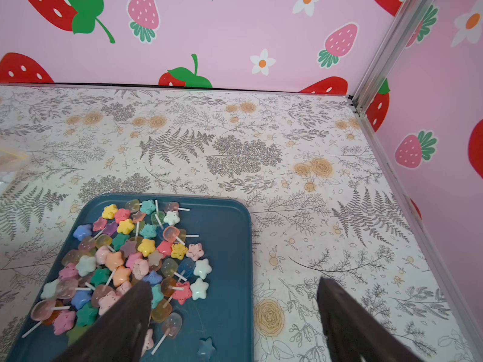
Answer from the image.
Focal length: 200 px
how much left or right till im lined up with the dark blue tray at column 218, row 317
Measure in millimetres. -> Should be 21 mm left.
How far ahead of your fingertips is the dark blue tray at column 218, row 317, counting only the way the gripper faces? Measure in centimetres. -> Still 9.3 cm.
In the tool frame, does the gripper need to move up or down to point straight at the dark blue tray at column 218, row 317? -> Move the gripper down.
